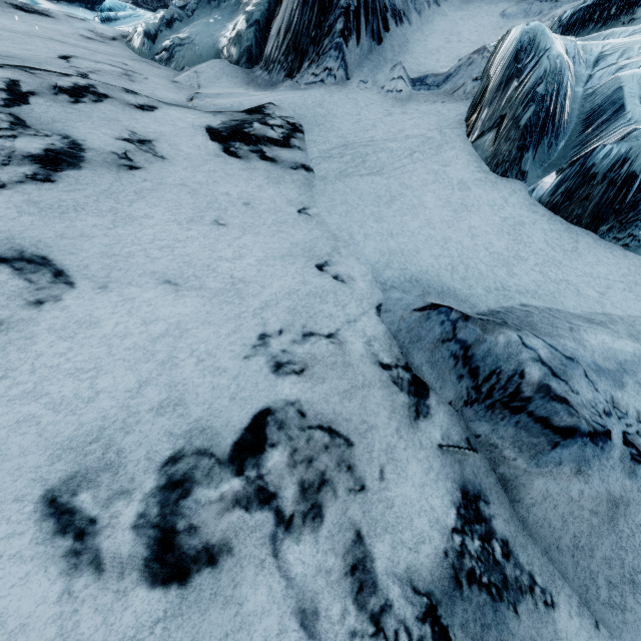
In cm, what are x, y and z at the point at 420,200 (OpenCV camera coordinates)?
(139, -167, 446)

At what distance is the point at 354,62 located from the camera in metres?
7.46

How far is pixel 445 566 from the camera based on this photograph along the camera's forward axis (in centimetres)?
176

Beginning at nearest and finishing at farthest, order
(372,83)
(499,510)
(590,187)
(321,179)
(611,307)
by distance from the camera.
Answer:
(499,510) → (611,307) → (590,187) → (321,179) → (372,83)

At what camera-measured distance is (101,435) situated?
172cm

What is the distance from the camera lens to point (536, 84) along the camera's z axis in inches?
169

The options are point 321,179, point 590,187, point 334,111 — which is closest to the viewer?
point 590,187

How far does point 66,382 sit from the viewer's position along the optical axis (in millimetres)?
1879

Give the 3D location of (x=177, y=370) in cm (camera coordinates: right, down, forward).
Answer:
(-94, 33, 211)

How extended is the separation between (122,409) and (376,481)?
5.06 ft

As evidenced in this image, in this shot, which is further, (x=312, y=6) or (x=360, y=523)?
(x=312, y=6)

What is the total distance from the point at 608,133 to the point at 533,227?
1581 millimetres

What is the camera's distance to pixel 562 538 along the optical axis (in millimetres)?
2123

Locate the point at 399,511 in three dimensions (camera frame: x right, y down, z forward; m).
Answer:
(0.46, 1.11, 1.86)

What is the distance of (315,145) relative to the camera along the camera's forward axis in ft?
18.7

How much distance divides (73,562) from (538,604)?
246 cm

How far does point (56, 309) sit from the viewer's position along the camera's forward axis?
2182 mm

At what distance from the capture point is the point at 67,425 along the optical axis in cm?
172

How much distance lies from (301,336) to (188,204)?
90.9 inches

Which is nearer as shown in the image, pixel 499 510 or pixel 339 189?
pixel 499 510

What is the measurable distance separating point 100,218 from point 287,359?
2.36 meters

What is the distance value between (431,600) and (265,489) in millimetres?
1003

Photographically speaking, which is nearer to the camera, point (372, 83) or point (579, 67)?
point (579, 67)
